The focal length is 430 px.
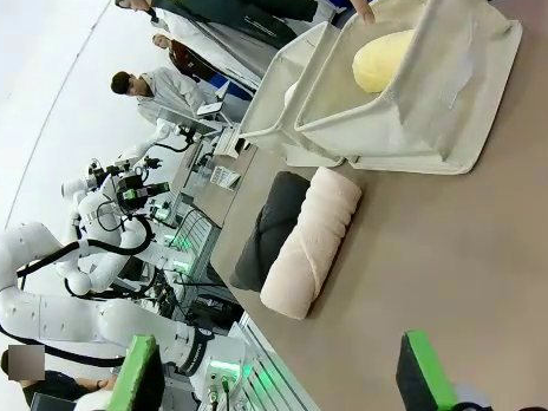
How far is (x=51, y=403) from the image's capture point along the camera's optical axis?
1.12 meters

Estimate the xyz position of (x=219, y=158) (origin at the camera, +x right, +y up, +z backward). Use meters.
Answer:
(-0.357, 0.305, -2.747)

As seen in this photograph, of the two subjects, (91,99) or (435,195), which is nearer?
(435,195)

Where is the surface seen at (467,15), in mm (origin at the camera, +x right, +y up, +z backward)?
(212, 215, -409)

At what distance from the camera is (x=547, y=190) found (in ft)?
1.06

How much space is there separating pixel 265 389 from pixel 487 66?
796 millimetres

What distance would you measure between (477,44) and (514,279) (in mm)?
268

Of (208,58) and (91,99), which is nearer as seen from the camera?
(208,58)

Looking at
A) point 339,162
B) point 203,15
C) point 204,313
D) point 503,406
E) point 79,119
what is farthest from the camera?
point 79,119

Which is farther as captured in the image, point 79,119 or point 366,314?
point 79,119

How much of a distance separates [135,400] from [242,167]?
7.099 ft

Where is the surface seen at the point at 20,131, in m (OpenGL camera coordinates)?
(-2.847, 0.864, -4.169)

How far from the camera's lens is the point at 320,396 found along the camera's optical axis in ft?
1.61

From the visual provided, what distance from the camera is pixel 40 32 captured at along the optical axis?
4.21 meters

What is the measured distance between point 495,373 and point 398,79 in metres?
0.28

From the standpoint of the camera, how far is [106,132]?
4.54 meters

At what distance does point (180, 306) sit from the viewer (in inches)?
83.18

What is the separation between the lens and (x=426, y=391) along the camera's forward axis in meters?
0.10

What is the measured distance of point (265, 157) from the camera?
3.727 feet

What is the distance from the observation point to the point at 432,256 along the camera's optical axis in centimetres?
42.6

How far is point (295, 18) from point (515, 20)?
1.64 meters

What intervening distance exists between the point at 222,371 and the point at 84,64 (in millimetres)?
4503

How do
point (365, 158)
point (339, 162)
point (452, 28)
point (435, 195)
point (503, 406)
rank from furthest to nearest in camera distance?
point (339, 162) > point (365, 158) > point (435, 195) > point (452, 28) > point (503, 406)
